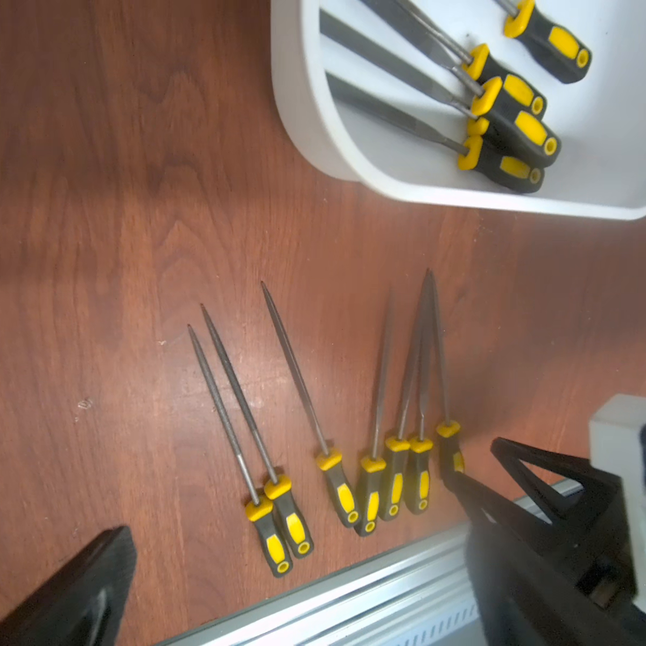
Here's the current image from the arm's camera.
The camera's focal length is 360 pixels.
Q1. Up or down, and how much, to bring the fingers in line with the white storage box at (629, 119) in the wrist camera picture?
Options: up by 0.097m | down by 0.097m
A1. up by 0.097m

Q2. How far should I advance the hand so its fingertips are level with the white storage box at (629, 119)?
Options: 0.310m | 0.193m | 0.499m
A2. 0.193m

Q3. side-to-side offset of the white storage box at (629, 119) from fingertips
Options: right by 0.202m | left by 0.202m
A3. right by 0.202m

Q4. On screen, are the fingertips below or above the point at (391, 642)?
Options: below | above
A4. above

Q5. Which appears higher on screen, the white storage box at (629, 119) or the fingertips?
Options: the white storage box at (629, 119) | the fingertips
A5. the white storage box at (629, 119)

